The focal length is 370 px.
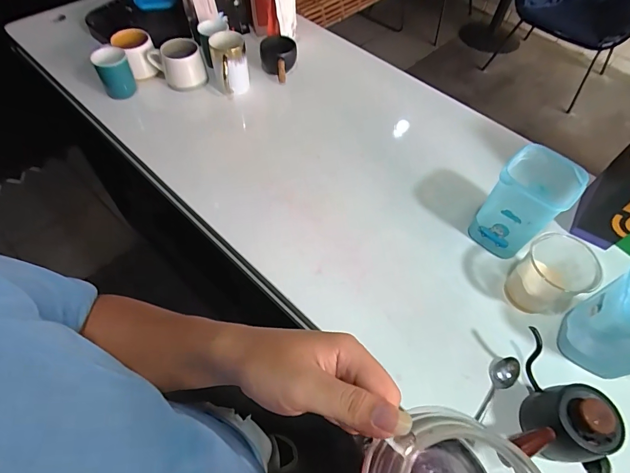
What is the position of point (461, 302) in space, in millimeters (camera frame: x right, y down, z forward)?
(232, 104, 587)

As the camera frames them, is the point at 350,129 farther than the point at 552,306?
Yes

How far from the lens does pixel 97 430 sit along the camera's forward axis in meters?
0.198

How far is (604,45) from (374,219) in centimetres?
196.8

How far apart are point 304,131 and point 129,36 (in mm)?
423

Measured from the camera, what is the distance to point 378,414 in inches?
7.94

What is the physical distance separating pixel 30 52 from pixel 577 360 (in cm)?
122.1

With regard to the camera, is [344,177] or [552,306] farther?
[344,177]

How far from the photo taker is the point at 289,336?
0.248m

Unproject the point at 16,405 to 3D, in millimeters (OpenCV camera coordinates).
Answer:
(-135, 77, 168)

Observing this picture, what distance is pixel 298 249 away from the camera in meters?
1.186

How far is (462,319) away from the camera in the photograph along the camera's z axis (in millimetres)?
562

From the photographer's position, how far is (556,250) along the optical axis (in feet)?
1.752

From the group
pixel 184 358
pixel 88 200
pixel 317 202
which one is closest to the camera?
pixel 184 358

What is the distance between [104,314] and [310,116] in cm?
67.2

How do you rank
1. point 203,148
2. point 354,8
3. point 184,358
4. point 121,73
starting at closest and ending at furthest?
point 184,358 < point 121,73 < point 203,148 < point 354,8

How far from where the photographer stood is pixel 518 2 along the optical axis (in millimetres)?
2211

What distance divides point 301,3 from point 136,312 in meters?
2.290

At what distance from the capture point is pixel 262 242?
1.198m

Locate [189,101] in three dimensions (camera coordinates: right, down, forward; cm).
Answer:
(-28.0, -30.2, 82.7)

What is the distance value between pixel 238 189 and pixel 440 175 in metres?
0.618

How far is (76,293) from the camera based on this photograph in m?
0.333

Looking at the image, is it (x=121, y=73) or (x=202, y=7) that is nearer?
(x=121, y=73)
